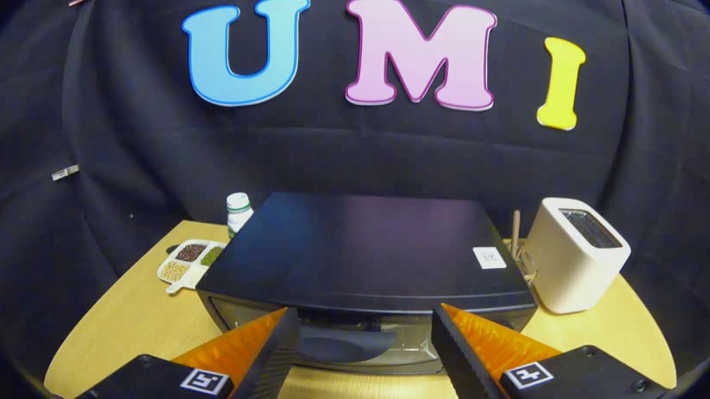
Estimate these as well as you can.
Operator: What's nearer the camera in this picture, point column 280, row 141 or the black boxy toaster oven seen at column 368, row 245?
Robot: black boxy toaster oven seen at column 368, row 245
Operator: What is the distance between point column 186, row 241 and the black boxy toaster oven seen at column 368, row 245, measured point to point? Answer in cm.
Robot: 44.0
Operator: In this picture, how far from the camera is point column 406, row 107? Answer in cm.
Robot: 63.5
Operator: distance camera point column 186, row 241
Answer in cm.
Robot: 52.9
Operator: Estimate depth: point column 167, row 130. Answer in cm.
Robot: 63.6
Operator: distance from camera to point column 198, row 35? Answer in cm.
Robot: 52.0
